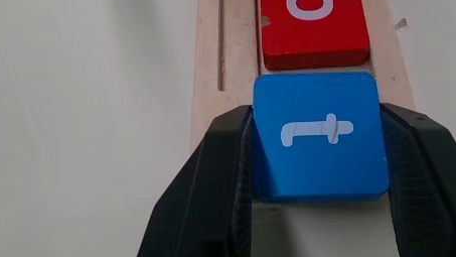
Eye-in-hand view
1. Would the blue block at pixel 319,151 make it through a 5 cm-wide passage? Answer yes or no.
Yes
